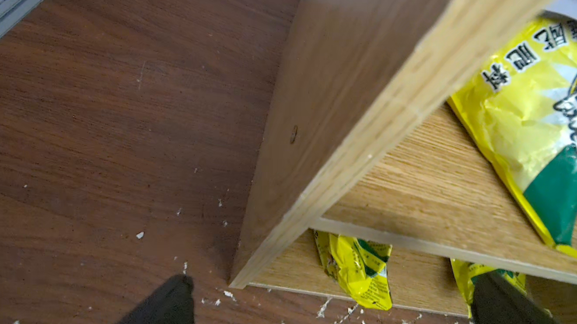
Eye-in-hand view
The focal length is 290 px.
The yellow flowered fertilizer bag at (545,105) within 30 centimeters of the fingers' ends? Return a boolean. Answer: true
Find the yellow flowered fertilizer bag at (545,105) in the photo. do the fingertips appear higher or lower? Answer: lower
